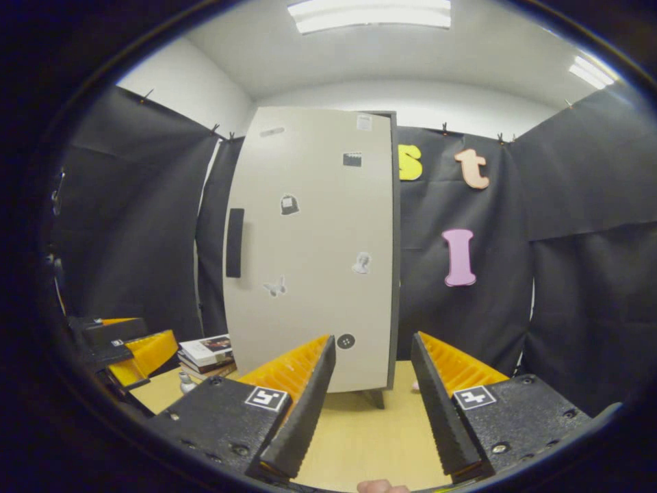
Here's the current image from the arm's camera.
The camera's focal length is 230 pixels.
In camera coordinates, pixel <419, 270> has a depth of 96.5 cm.
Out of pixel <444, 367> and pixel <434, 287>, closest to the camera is pixel <444, 367>.
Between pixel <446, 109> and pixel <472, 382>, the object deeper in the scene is pixel <446, 109>.
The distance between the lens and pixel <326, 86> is 139.6 cm.
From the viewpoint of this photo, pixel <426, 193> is 101.8 cm away.
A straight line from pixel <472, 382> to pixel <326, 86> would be 208.8 cm long.
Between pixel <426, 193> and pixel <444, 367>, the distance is 109.9 cm.
